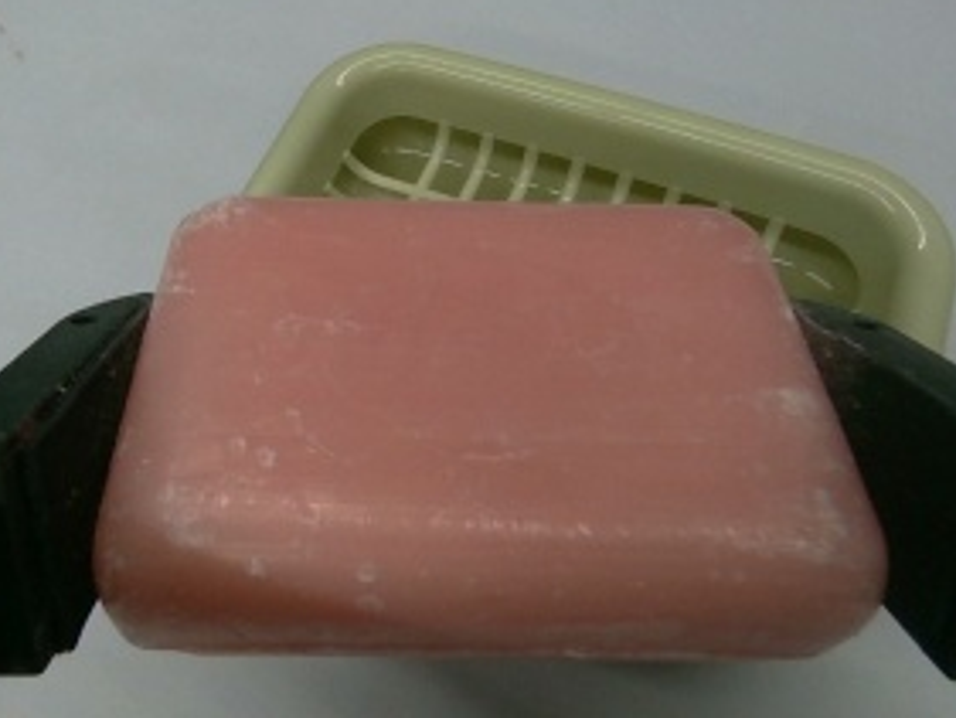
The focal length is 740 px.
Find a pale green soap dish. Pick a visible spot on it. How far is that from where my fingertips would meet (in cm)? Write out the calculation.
Where the fingertips would meet: at (458, 366), depth ~ 11.2 cm
Pale green soap dish: at (423, 124), depth ~ 16.0 cm
Ahead = object depth - fingertip depth = 16.0 - 11.2 = 4.8 cm
Right of the fingertips ~ -0.4 cm
Down from the fingertips ~ -4.9 cm
Straight-line distance = sqrt(ahead**2 + right**2 + down**2) = sqrt(4.8**2 + (-0.4)**2 + (-4.9)**2) = 6.9 cm
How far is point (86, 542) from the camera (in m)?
0.075
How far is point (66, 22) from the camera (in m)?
0.218
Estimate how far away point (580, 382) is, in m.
0.077
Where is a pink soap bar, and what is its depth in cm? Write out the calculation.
Pixel: (484, 447)
Opposite edges: (125, 424), (839, 431)
Size in the image = sqrt((839 - 125)**2 + (431 - 424)**2) = 714 px
Real size ~ 7.3 cm
Depth = focal length * real size / size in the image = 740 * 7.3 / 714 = 7.6 cm
